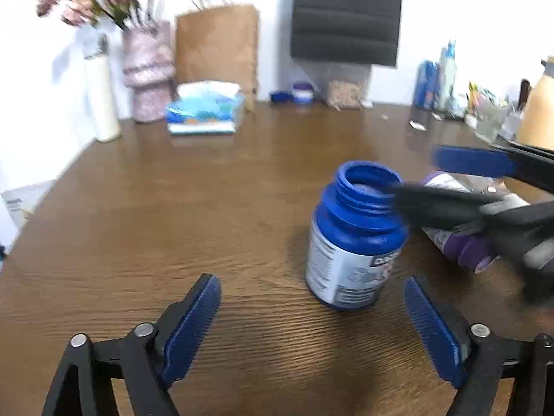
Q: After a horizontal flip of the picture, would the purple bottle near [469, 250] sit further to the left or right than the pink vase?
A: Left
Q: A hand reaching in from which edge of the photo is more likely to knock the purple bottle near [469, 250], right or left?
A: Right
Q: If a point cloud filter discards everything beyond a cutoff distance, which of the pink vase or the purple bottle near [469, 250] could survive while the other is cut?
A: The purple bottle
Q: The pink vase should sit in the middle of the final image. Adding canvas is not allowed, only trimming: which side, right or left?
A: Right
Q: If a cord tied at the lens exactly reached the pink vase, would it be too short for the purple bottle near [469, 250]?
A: No
